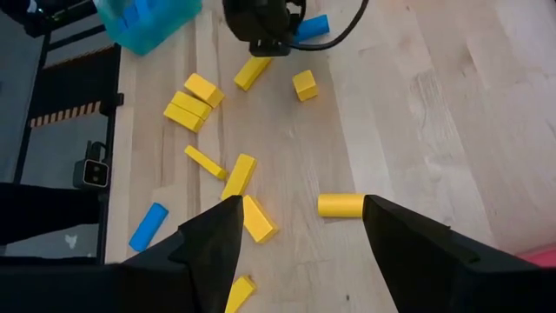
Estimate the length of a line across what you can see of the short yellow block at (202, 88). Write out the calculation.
Physical size ≈ 6.7 cm
Edge pixels: (189, 78), (220, 101)
Size in pixels = √((220 − 189)² + (101 − 78)²) = 39 px
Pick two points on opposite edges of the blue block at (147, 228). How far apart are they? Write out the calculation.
Physical size ≈ 7.7 cm
Edge pixels: (134, 250), (161, 206)
Size in pixels = √((161 − 134)² + (250 − 206)²) = 52 px
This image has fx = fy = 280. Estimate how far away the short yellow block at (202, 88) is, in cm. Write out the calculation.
Depth = focal length × physical size / size in pixels = 280 × 6.7 / 39 = 48.1 cm
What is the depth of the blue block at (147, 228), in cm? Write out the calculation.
Depth = focal length × physical size / size in pixels = 280 × 7.7 / 52 = 41.5 cm
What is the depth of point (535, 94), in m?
0.344
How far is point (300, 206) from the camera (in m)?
0.390
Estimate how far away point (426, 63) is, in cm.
39.6
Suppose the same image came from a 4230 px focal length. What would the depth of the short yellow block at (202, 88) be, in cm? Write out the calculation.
Depth = focal length × physical size / size in pixels = 4230 × 6.7 / 39 = 726.7 cm
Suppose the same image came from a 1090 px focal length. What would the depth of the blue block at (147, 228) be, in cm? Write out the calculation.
Depth = focal length × physical size / size in pixels = 1090 × 7.7 / 52 = 161.4 cm
